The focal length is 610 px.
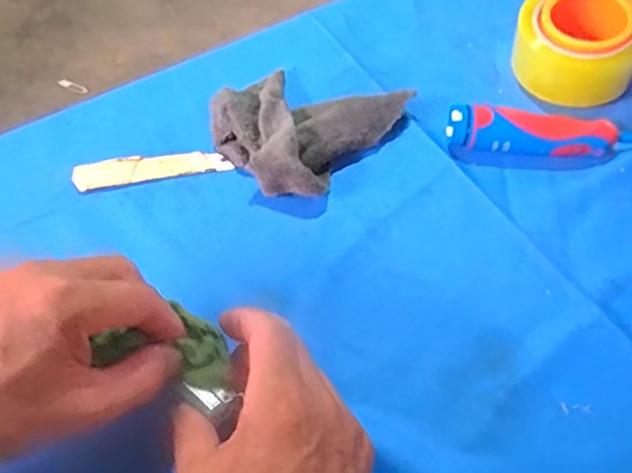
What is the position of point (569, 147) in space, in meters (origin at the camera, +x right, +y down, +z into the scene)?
(0.192, -0.068, 0.462)

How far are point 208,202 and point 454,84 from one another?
0.235 m

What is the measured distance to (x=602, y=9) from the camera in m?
0.499

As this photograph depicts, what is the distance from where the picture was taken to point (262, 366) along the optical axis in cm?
28.6

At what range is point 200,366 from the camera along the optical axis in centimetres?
33.0

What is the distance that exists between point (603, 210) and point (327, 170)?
20.3 centimetres

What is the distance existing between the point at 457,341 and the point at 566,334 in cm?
7.0

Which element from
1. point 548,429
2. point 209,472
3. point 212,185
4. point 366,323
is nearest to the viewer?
point 209,472

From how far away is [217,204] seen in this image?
44.1 centimetres

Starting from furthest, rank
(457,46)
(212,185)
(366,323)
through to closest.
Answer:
(457,46), (212,185), (366,323)

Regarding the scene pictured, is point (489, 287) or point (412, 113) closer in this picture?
point (489, 287)

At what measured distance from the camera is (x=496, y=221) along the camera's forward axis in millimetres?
436

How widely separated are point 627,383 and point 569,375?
0.033 m

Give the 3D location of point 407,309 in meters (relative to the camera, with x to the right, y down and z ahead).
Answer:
(0.059, 0.047, 0.390)

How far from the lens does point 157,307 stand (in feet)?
0.999

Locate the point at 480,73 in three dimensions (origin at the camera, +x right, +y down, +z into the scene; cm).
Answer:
(14.2, -14.1, 53.4)

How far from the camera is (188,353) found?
33.0 centimetres

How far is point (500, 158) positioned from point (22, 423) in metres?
0.362

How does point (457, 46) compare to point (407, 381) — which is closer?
point (407, 381)

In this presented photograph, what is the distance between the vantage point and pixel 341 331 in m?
0.377

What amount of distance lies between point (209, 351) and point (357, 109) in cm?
22.8

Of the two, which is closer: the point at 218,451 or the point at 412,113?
the point at 218,451

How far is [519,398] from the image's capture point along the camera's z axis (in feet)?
1.160
